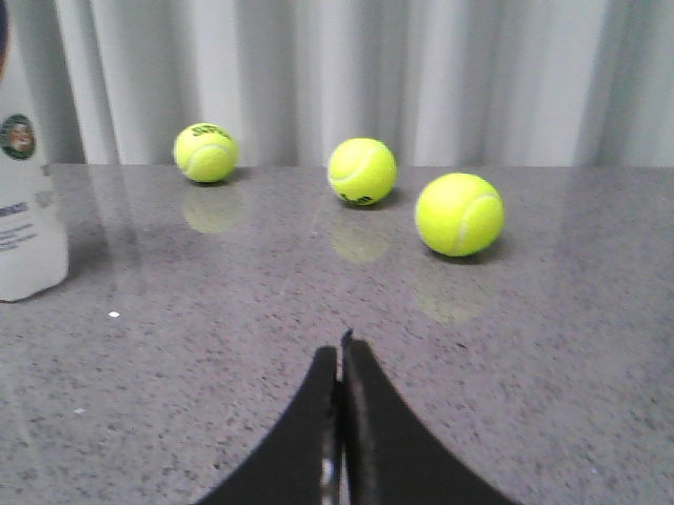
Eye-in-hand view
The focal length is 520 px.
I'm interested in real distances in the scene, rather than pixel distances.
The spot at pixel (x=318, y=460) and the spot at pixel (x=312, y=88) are 62.1cm apart.
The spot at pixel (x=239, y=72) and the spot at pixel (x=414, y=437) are 60.4cm apart.
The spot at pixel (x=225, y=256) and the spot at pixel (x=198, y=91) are 30.8cm apart.
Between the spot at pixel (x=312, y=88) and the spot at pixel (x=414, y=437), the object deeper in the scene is the spot at pixel (x=312, y=88).
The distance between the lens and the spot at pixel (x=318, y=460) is 7.1cm.
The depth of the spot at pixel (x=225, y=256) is 43.4cm.
